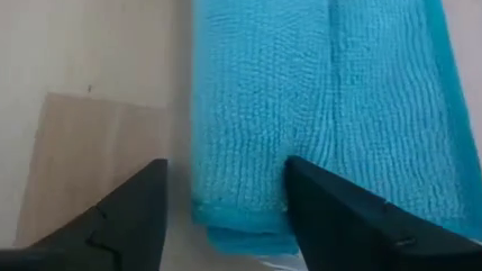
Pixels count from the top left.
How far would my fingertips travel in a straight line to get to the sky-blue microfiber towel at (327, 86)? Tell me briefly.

About 3.9 cm from the sky-blue microfiber towel at (327, 86).

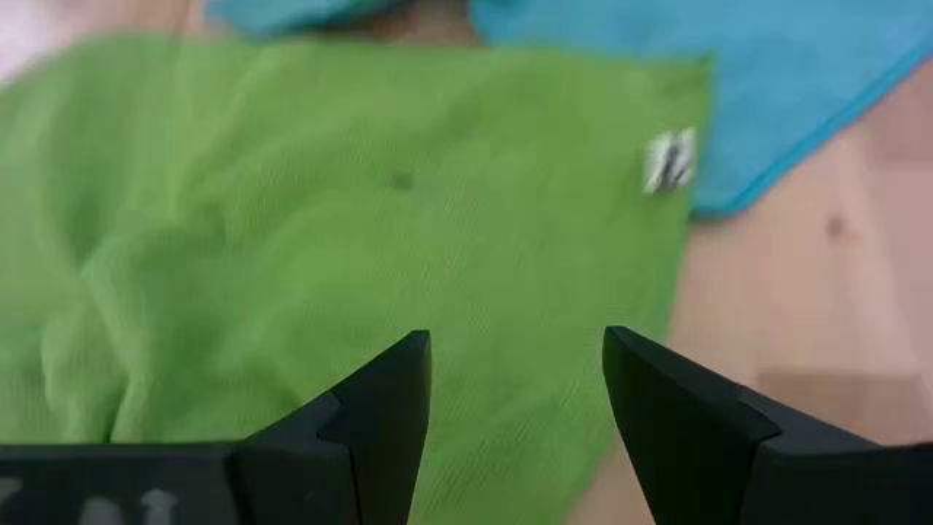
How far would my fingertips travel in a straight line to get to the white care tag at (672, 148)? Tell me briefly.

About 10.6 cm from the white care tag at (672, 148).

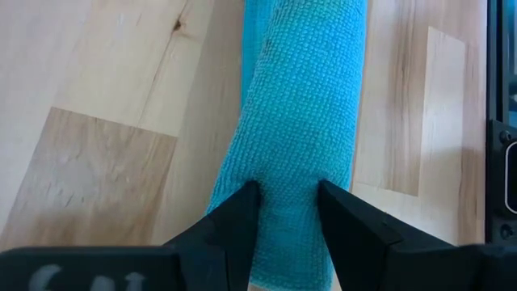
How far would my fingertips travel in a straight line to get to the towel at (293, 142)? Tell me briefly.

About 2.4 cm from the towel at (293, 142).

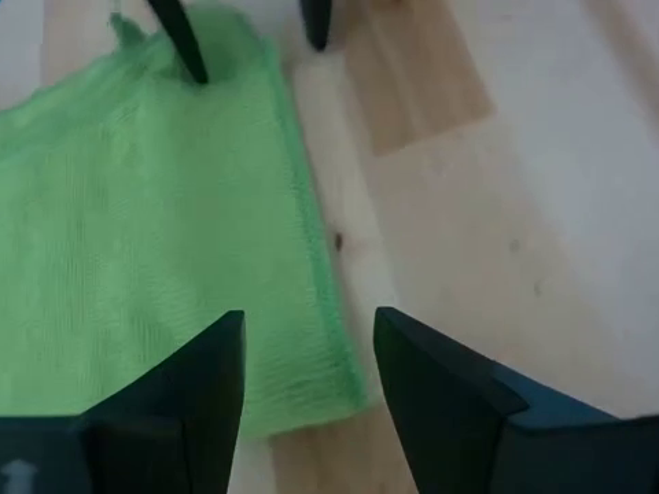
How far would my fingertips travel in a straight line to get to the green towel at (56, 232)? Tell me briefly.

About 11.7 cm from the green towel at (56, 232).

